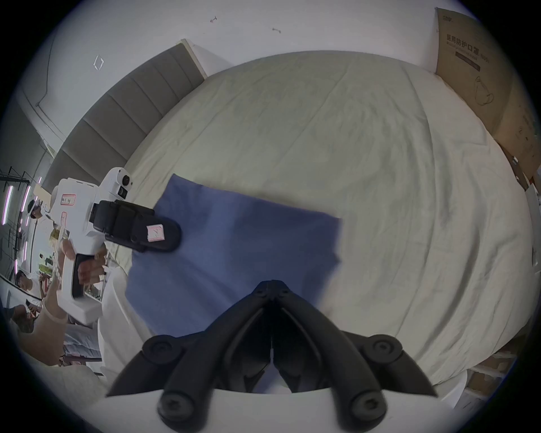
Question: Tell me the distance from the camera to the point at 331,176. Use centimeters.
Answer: about 18.7 centimeters

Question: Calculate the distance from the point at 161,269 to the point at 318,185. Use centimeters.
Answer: about 23.5 centimeters

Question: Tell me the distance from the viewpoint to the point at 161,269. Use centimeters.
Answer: about 17.8 centimeters

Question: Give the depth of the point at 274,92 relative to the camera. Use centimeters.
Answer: about 32.9 centimeters

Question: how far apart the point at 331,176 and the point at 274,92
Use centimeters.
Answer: about 30.9 centimeters

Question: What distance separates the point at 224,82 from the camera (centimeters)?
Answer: about 51.8 centimeters

